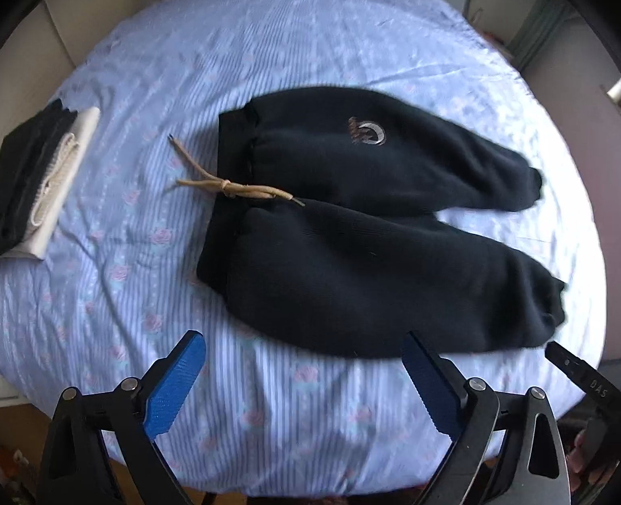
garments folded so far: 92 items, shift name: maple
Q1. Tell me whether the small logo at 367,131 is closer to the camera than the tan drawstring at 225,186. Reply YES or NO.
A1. NO

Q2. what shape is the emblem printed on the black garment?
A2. roughly round, like a ring

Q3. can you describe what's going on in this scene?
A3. a pair of black pants with a tan drawstring is laid out flat on a blue striped, floral-patterned sheet. a small stack of folded dark and cream fabric sits on the left, and two black gripper fingers reach in from the bottom.

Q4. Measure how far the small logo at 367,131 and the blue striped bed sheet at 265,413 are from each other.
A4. About 12.1 inches

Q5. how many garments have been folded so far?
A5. 92 items have been folded so far.

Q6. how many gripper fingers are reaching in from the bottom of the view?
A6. there are two gripper fingers.

